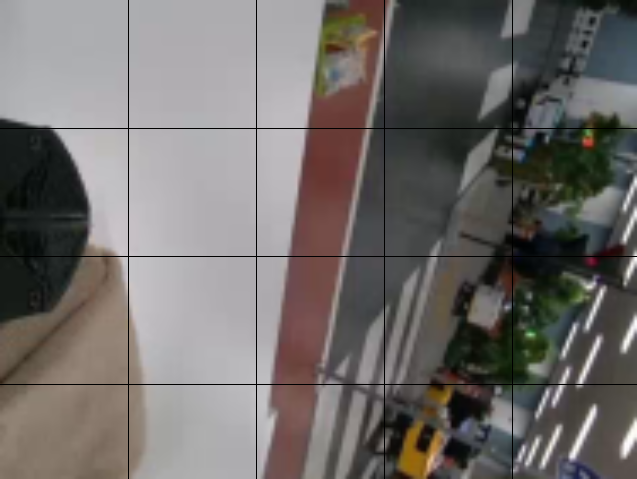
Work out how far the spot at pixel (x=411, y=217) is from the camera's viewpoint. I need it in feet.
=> ~16.3 feet
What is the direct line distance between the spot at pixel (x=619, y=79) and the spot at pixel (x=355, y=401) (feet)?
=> ~36.1 feet
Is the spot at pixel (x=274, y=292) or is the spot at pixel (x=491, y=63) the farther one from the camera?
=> the spot at pixel (x=491, y=63)
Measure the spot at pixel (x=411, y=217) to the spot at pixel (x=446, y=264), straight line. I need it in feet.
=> ~8.6 feet
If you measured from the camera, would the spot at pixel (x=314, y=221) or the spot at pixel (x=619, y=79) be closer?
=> the spot at pixel (x=314, y=221)
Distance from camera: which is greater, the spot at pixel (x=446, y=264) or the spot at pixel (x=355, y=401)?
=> the spot at pixel (x=446, y=264)
